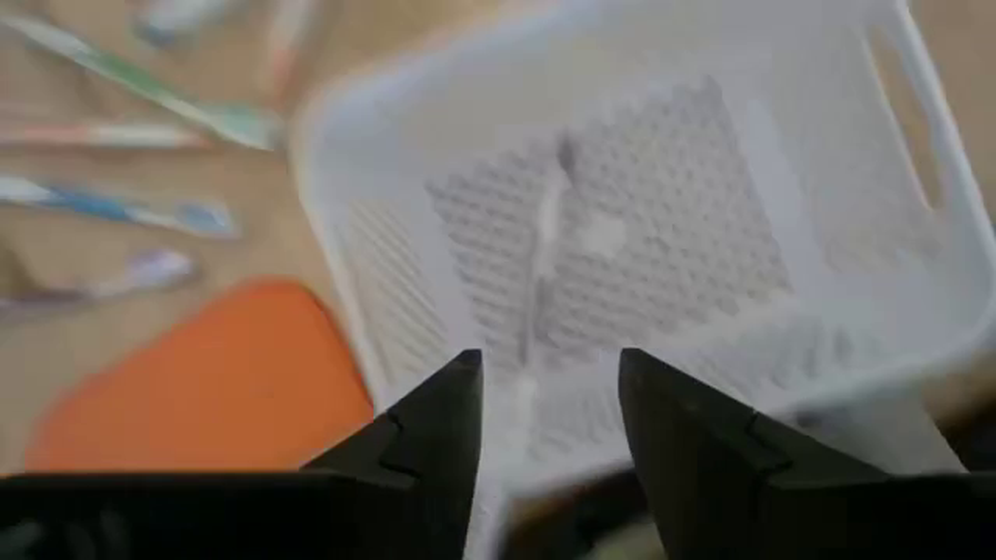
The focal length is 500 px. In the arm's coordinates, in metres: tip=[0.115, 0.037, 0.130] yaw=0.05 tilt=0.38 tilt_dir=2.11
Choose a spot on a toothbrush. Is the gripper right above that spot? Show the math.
Toothbrush: pixel (195, 218)
Where the gripper would land: (574, 314)
Offset right in the picture: about -0.208 m
Offset up in the picture: about 0.050 m
Picture right, in the arm's axes = (cos(yaw), sin(yaw)) = (cos(0.05), sin(0.05)) = (0.999, 0.050)
Picture up, in the arm's axes = (-sin(yaw), cos(yaw)) = (-0.050, 0.999)
Move = offset right * picture right + offset up * picture up = -0.208 * (0.999, 0.050) + 0.050 * (-0.050, 0.999) = (-0.210, 0.040) m
New position = tip + move = (0.115, 0.037) + (-0.210, 0.040) = (-0.095, 0.077) m
Distance to move = sqrt((-0.210)^2 + 0.040^2) = 0.214 m
Lined up (within 0.02 m)? 0.214 >= 0.02, so no
